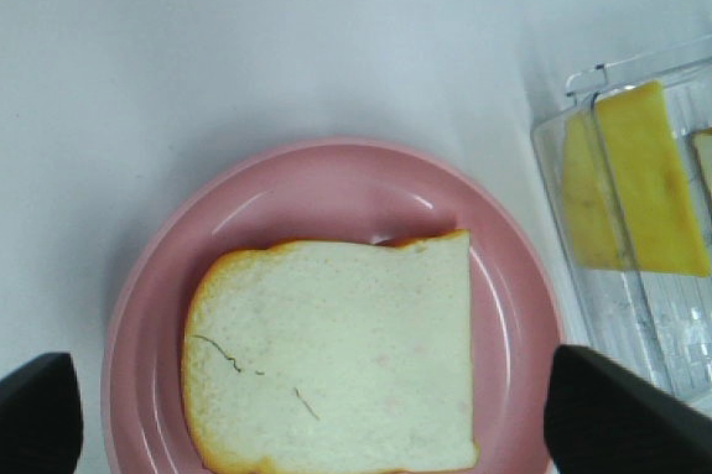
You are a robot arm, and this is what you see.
**how much distance between gripper fingers and the thick white bread slice seen at 328,364
Use cm. Number only.**
14.6

**Could you tell me how far to the left or right the pink plate seen at 336,189 is from the fingers (cm)?**
right 1.3

**How far is the pink plate seen at 336,189 in front of your fingers, counting only the direction they point (cm)? Number only.**
17.2

